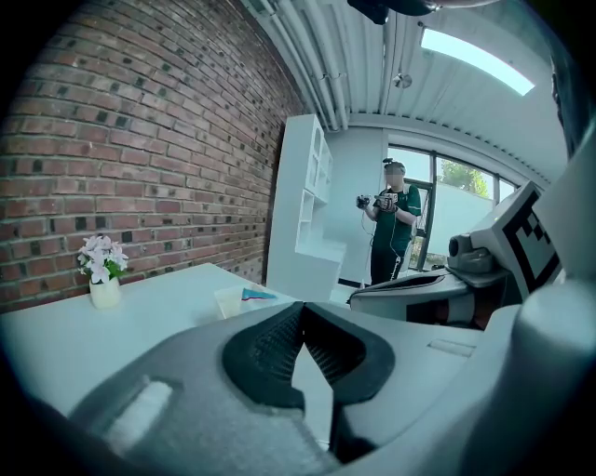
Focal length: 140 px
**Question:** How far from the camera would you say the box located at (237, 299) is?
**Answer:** 27 centimeters

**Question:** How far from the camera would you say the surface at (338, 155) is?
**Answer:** 200 centimeters

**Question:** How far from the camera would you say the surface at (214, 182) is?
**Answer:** 65 centimeters

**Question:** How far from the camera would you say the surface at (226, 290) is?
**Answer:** 30 centimeters

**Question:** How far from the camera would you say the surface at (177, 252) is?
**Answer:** 52 centimeters

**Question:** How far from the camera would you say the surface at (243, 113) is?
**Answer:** 67 centimeters

